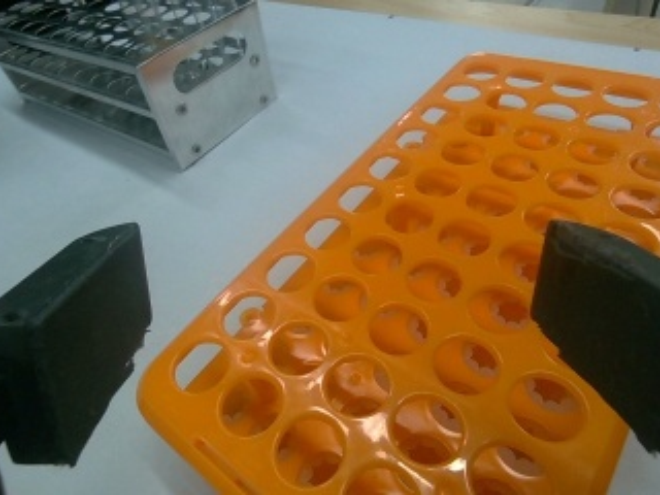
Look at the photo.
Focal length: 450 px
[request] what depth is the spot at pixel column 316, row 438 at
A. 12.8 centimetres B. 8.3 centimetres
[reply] A. 12.8 centimetres
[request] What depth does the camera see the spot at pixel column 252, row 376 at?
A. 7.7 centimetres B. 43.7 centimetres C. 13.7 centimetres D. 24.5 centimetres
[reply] C. 13.7 centimetres
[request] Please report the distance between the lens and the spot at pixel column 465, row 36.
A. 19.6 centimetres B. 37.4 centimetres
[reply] B. 37.4 centimetres
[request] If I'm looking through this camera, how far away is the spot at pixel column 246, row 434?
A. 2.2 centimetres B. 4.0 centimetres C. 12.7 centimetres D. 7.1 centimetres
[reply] C. 12.7 centimetres
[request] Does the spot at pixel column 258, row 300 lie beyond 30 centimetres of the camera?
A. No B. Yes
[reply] A. No
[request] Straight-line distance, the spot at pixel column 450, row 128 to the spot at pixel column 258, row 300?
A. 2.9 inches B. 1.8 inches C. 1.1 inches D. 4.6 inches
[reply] D. 4.6 inches
